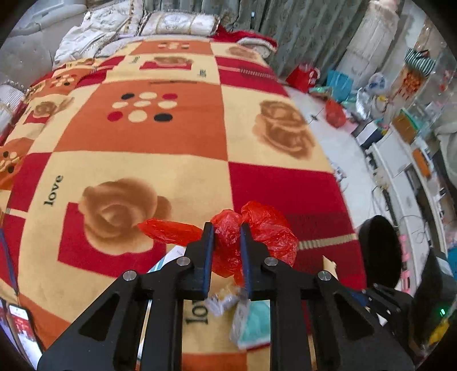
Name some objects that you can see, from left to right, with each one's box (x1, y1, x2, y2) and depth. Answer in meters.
1. red plastic bag: [137, 218, 203, 246]; 0.135 m
2. red bag: [138, 201, 298, 286]; 0.126 m
3. clear plastic wrapper: [205, 283, 242, 316]; 0.150 m
4. red plastic bag: [210, 209, 242, 277]; 0.119 m
5. red plastic bag: [241, 201, 298, 266]; 0.126 m
6. red bag: [286, 63, 320, 93]; 1.557 m
7. red bag: [325, 99, 346, 128]; 1.399 m
8. blue bag: [327, 70, 354, 102]; 1.436 m

